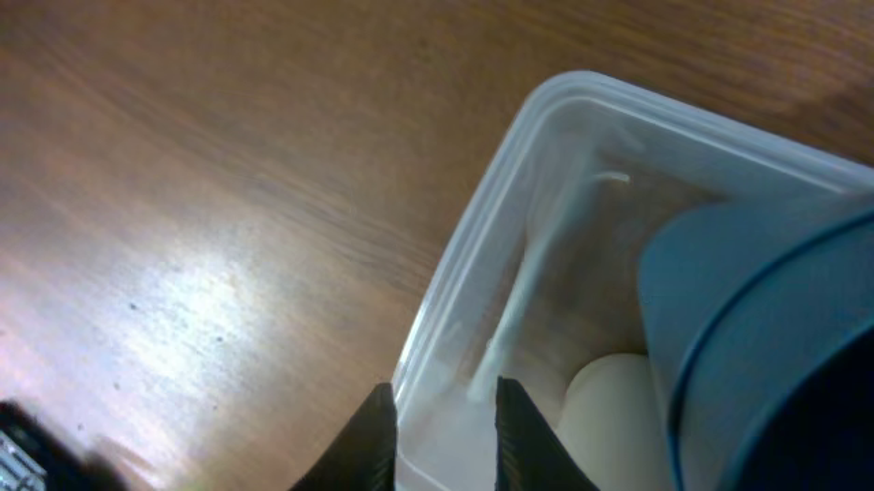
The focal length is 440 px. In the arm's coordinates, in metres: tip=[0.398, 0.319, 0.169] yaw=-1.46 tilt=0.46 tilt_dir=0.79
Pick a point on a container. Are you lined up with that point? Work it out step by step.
Container: pixel (617, 157)
Going straight down, the gripper lands at: (524, 283)
Offset right in the picture: about 0.049 m
Offset up in the picture: about 0.071 m
Picture right, in the arm's axes = (cos(yaw), sin(yaw)) = (cos(-1.46), sin(-1.46)) = (0.111, -0.994)
Picture up, in the arm's axes = (-sin(yaw), cos(yaw)) = (0.994, 0.111)
Move = offset right * picture right + offset up * picture up = 0.049 * (0.111, -0.994) + 0.071 * (0.994, 0.111) = (0.076, -0.041) m
New position = tip + move = (0.398, 0.319) + (0.076, -0.041) = (0.474, 0.278) m
Length of the move = sqrt(0.076^2 + (-0.041)^2) = 0.086 m
Lined up (within 0.02 m)? 0.086 >= 0.02, so no
